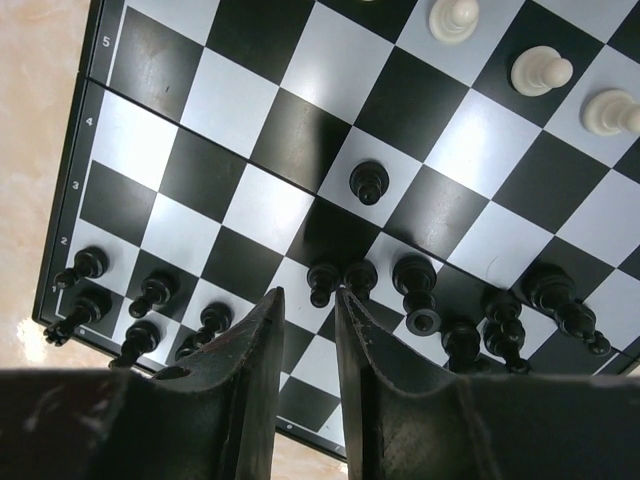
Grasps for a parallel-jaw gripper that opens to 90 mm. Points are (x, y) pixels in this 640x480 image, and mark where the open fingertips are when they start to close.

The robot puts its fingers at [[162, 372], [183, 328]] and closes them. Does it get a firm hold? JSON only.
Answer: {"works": false, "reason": "slips"}

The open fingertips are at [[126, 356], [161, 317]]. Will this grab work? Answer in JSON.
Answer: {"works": true}

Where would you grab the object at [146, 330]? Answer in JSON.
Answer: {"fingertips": [[133, 359], [149, 312]]}

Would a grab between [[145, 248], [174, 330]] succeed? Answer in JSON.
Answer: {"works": true}

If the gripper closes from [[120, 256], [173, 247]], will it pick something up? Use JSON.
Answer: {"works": false, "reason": "misses"}

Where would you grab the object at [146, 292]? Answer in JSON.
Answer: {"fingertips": [[148, 262], [163, 318]]}

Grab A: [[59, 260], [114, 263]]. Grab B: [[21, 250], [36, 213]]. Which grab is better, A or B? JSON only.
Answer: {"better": "A", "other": "misses"}

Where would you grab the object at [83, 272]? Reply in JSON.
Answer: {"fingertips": [[82, 283], [95, 246]]}

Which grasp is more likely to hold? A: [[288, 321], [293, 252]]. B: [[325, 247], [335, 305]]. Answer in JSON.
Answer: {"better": "B", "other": "slips"}

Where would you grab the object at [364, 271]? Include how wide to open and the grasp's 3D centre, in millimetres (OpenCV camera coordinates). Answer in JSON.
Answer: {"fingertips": [[339, 250], [339, 301]], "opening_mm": 26, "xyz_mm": [9, 15, 173]}

